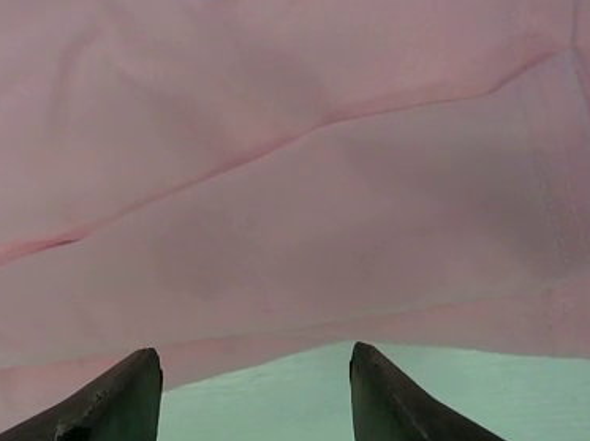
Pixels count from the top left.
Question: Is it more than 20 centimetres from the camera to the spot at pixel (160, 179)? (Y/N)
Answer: Y

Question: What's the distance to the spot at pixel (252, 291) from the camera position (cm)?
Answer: About 24.1 centimetres

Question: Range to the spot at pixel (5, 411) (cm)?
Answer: About 26.2 centimetres

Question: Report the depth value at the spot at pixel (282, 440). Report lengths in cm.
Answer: About 25.5 centimetres

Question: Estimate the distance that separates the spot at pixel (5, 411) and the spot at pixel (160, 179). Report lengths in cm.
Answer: About 12.7 centimetres

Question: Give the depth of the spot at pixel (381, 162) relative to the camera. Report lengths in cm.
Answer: About 22.6 centimetres

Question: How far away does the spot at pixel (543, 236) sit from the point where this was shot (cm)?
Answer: About 22.6 centimetres

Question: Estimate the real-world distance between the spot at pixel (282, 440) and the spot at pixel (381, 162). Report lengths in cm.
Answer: About 12.1 centimetres

